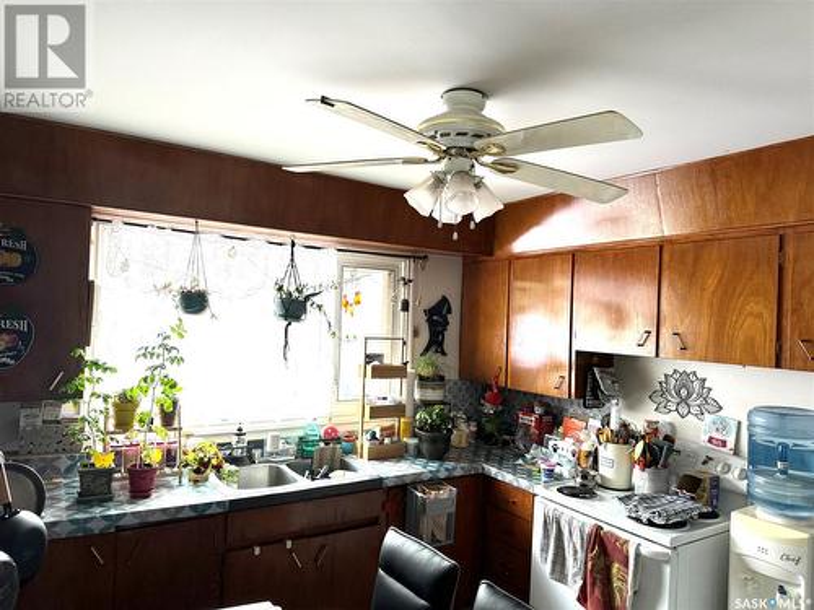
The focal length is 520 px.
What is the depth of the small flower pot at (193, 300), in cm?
260.2
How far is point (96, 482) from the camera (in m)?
2.125
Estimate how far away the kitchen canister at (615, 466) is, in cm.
261.3
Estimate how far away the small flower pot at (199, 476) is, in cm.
239.6
